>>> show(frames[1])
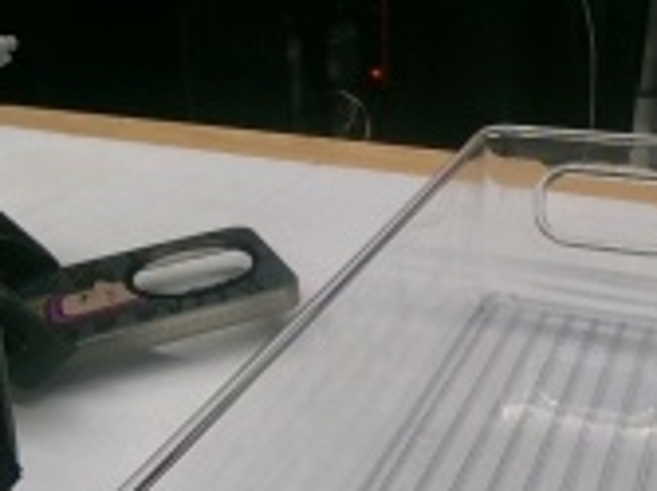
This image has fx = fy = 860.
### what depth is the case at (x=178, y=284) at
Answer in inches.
14.4

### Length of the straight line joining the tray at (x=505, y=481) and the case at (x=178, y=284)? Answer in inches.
6.7

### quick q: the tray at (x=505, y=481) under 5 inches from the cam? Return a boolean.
False

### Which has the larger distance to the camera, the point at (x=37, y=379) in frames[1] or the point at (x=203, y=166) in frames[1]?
point at (x=203, y=166) in frames[1]

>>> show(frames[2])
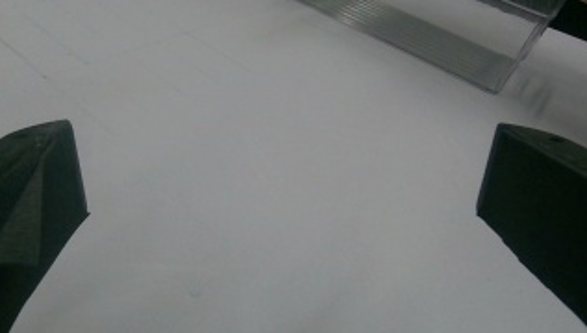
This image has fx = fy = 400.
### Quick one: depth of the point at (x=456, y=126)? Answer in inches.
12.4

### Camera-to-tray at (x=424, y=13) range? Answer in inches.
17.8

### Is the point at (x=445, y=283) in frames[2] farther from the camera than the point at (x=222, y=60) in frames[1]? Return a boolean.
False

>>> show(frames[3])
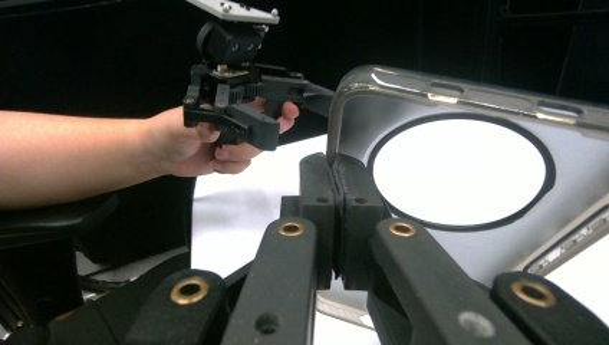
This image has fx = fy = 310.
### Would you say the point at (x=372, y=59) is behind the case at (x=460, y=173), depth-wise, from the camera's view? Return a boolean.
True

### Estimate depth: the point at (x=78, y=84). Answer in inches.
32.0

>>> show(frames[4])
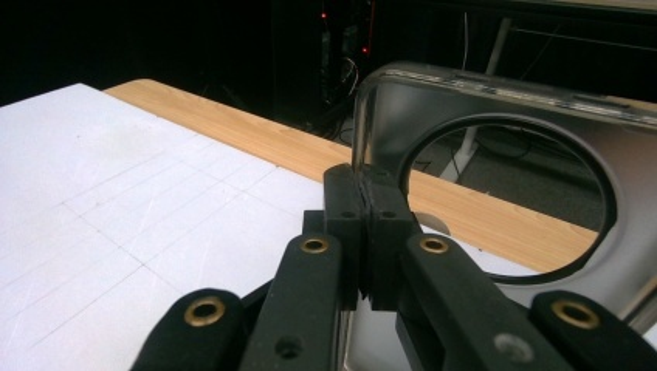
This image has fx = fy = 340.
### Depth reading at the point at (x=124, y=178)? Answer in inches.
12.7

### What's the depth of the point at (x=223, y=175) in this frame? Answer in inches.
12.9

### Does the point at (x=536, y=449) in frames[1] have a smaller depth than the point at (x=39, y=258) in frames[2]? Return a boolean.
False

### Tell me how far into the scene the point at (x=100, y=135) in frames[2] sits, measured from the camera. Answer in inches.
8.6

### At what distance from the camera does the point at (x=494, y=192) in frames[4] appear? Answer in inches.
55.2

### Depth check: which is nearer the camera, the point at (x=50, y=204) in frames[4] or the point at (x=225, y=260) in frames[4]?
point at (x=225, y=260) in frames[4]

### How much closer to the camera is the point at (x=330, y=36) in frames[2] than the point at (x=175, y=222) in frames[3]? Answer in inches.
35.4

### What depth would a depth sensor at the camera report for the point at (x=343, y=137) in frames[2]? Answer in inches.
10.7

